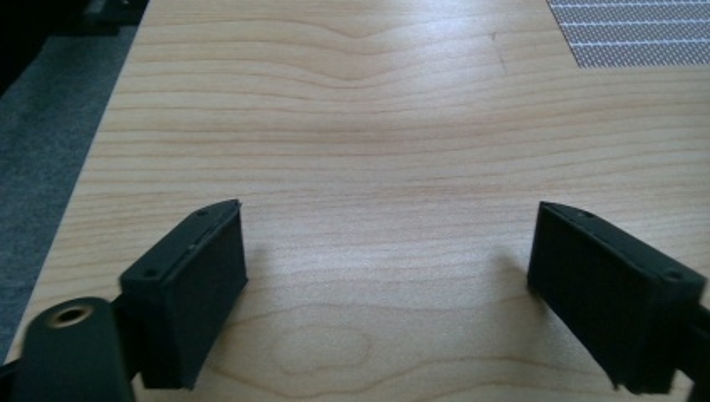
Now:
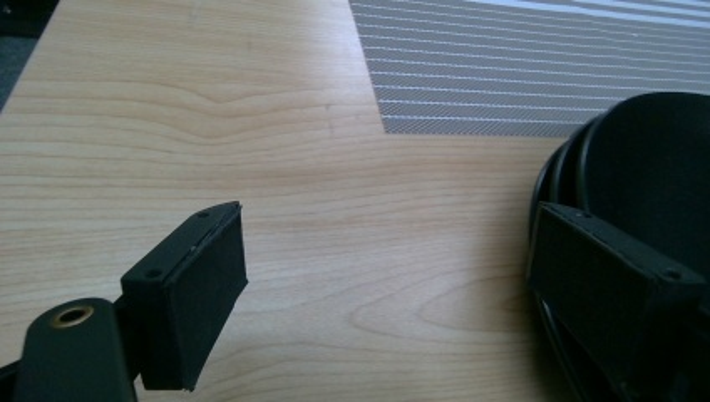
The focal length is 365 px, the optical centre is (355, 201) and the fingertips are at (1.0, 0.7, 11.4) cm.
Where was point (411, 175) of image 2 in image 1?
[627, 121]
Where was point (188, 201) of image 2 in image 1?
[332, 159]
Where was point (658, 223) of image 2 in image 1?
out of view
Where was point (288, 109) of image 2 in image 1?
[443, 41]
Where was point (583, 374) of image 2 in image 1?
out of view
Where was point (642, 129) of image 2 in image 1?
out of view
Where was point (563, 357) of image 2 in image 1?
out of view
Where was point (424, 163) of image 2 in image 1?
[643, 105]
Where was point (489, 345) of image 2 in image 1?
out of view
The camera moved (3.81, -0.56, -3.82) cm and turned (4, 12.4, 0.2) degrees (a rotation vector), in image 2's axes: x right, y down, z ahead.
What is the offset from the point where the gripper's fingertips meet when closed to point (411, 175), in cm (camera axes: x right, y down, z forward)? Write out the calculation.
Same point in image 1: (627, 121)
Lens distortion: small
Corrected for the turn = (627, 121) rotated by (-4, -12.4, -0.2) degrees = (517, 155)
Disparity in x = 517 - 411 = 106 px
Pixels from centre = 517 - 355 = 162 px
Depth = (focal length * move right - pixels from centre * move ahead) / disparity = (365 * 3.81 - 162 * (-3.82)) / 106 = (1390.65 - (-618.84)) / 106 = 2009.49 / 106 = 19.0 cm
Right of the camera = (x - centre x) * depth / focal length = (411 - 355) * 19.0 / 365 = 2.9 cm
Down from the camera = (y - centre y) * depth / focal length = (175 - 201) * 19.0 / 365 = -1.4 cm
Offset = (right, down, depth) - fingertips = (2.9, -1.4, 19.0) - (1.0, 0.7, 11.4) = (1.9, -2.1, 7.6) cm
Between the fingers? no
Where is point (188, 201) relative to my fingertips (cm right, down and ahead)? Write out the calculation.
Same point in image 1: (332, 159)
Lens distortion: small
Corrected for the turn = (332, 159) rotated by (-4, -12.4, -0.2) degrees = (251, 184)
Disparity in x = 251 - 188 = 63 px
Pixels from centre = 251 - 355 = -104 px
Depth = (focal length * move right - pixels from centre * move ahead) / disparity = (365 * 3.81 - (-104) * (-3.82)) / 63 = (1390.65 - 397.28) / 63 = 993.37 / 63 = 15.8 cm
Right of the camera = (x - centre x) * depth / focal length = (188 - 355) * 15.8 / 365 = -7.2 cm
Down from the camera = (y - centre y) * depth / focal length = (201 - 201) * 15.8 / 365 = 0.0 cm
Offset = (right, down, depth) - fingertips = (-7.2, 0.0, 15.8) - (1.0, 0.7, 11.4) = (-8.2, -0.7, 4.4) cm
Between the fingers? no
